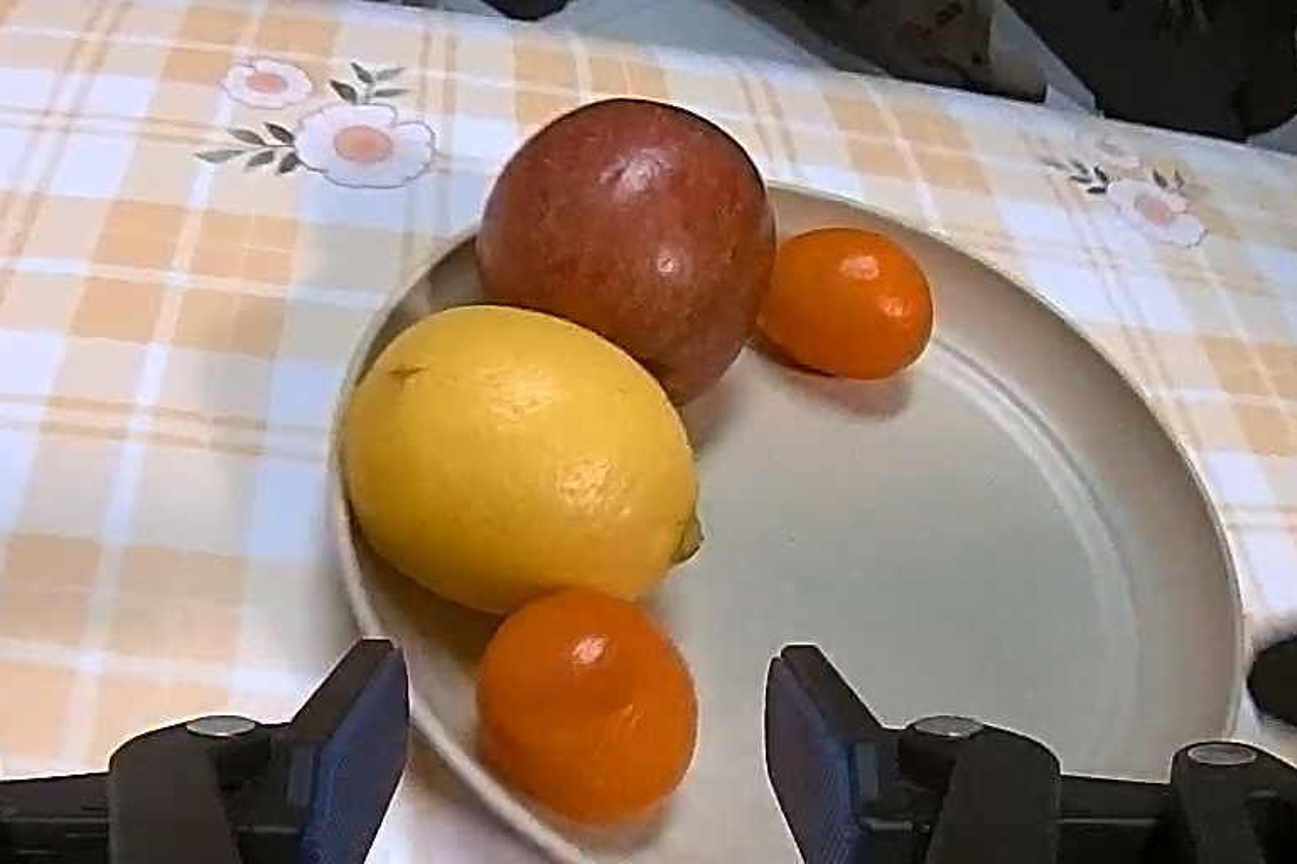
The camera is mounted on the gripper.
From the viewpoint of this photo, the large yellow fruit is 205mm away.
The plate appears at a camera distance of 277mm.
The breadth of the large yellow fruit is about 59mm.
